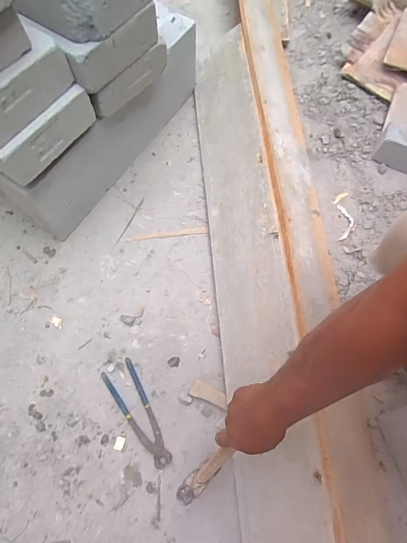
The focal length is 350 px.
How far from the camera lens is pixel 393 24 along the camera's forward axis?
1028 mm

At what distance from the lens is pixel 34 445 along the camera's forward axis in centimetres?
68.2

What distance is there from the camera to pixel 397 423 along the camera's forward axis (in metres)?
0.65

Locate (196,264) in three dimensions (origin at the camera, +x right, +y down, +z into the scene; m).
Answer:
(-0.017, -0.018, 0.824)

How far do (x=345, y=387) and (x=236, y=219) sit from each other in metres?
0.50

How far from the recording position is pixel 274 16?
105.7cm

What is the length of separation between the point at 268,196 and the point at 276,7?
0.75m

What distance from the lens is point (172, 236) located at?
0.85 meters

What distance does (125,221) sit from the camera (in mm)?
864

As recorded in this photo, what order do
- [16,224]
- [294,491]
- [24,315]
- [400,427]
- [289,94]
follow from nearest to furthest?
[294,491]
[400,427]
[24,315]
[16,224]
[289,94]

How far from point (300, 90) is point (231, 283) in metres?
0.65

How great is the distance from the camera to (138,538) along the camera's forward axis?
2.047 ft

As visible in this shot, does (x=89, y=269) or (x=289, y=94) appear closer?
(x=89, y=269)

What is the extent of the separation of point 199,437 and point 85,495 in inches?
9.22

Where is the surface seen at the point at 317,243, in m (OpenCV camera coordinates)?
(0.265, -0.064, 0.796)

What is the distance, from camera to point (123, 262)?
825 millimetres

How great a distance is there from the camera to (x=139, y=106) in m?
0.84

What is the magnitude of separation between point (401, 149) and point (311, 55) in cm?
45.3

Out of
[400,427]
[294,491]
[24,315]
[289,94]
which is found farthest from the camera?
[289,94]

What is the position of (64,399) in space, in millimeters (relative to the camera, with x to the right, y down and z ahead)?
(-286, 264, 716)

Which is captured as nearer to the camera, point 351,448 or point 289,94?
point 351,448

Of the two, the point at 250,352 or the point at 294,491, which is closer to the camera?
the point at 294,491

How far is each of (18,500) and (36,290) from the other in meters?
0.41
